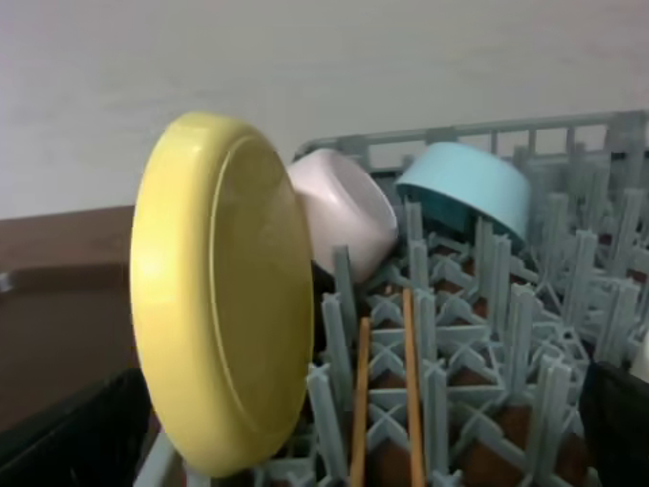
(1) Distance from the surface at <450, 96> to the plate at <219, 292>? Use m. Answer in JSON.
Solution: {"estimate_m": 0.478}
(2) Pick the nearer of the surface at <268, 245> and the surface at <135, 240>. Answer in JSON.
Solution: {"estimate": "surface at <135, 240>"}
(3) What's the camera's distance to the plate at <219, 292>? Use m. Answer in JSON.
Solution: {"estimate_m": 0.171}
